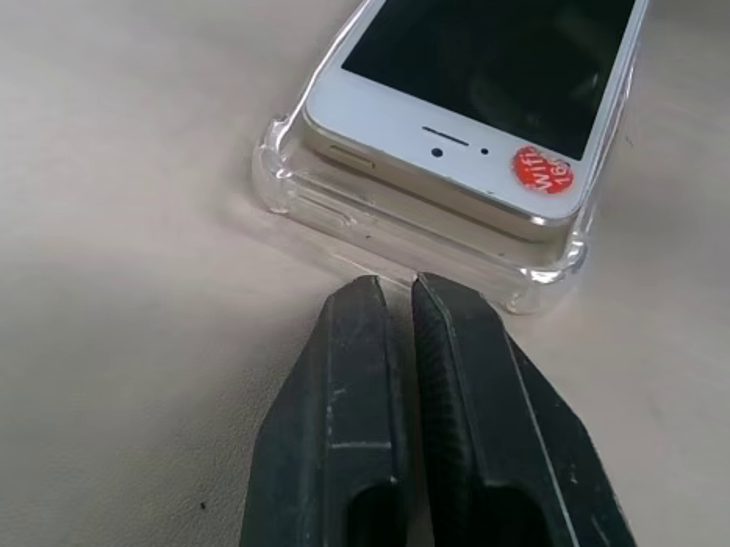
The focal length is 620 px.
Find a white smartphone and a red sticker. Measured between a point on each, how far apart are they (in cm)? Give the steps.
White smartphone: pixel (471, 89), depth ≈ 11.8 cm
Red sticker: pixel (540, 174), depth ≈ 10.7 cm
Offset across the image ≈ 2.0 cm
Depth offset = 11.8 - 10.7 = 1.1 cm
Distance = sqrt(offset across the image^2 + depth offset^2) = sqrt(2.0^2 + 1.1^2) = 2.3 cm
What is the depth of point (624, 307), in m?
0.106
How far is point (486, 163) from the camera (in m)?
0.107
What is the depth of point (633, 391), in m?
0.098
